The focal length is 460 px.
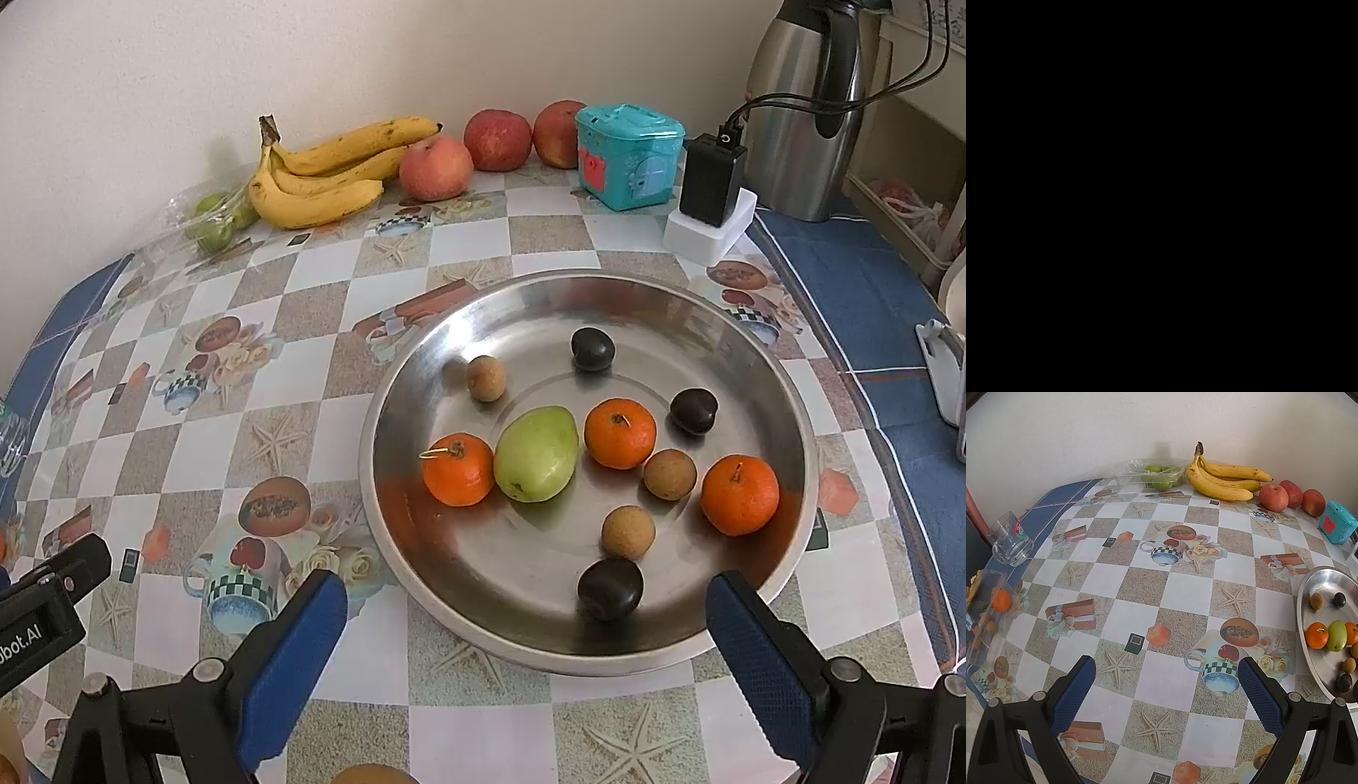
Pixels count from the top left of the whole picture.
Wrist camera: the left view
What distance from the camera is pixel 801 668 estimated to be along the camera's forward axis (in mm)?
56

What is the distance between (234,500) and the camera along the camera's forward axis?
0.256 m

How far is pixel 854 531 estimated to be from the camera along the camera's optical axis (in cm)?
18.3

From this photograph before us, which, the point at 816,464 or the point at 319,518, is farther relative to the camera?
the point at 319,518

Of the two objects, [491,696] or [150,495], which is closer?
[491,696]

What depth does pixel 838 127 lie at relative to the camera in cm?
25.2

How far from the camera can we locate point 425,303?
33.5 cm

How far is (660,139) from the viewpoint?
328 mm

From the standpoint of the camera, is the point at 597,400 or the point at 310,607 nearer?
the point at 310,607

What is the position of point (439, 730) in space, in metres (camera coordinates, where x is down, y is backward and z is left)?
(0.151, -0.163, 0.024)

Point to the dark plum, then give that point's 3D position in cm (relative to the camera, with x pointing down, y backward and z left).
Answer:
(609, 588), at (8.4, -17.6, -5.3)

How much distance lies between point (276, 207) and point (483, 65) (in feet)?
0.929

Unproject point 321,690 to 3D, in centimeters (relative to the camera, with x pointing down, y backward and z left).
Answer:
(14.4, -18.1, 8.5)

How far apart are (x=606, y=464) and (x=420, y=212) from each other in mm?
317

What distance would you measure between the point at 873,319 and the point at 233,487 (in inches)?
20.02

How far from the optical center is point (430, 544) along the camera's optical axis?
0.212 m

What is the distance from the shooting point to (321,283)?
373 mm

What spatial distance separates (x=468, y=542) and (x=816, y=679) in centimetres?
18.2
